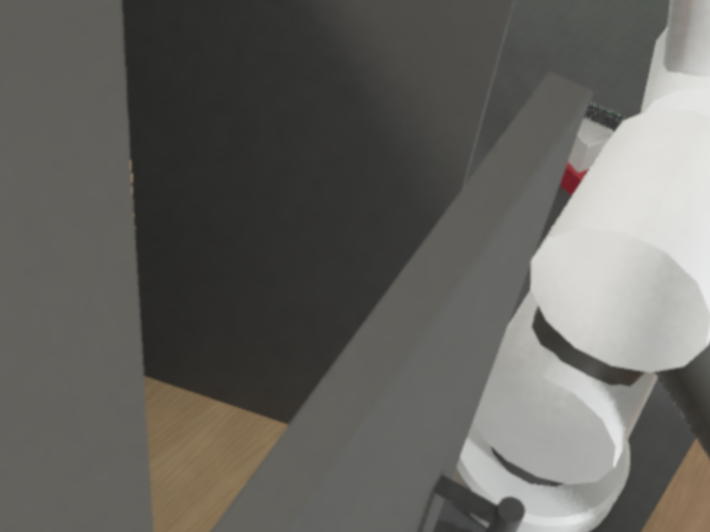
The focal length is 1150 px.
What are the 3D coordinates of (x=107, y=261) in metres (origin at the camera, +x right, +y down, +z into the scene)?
(-0.057, -0.001, 0.264)

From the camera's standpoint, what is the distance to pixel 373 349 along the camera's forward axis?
10.12 inches

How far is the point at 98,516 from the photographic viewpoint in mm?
225

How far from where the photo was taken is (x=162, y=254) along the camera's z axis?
27.67 inches

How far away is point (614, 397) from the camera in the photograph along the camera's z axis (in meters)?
0.659

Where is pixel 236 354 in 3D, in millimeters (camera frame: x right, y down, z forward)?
(-78, 59, 758)

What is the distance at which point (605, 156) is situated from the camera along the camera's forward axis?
24.08 inches

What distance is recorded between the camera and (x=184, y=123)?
611 millimetres

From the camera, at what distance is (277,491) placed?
0.761 feet

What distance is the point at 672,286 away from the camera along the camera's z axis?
553 mm

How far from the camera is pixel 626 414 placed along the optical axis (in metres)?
0.668

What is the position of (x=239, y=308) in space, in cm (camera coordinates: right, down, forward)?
(-7.2, 2.6, 71.9)

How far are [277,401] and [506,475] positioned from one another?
16.2 cm

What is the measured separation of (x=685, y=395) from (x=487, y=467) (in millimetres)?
189

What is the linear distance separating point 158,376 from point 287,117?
0.292 m
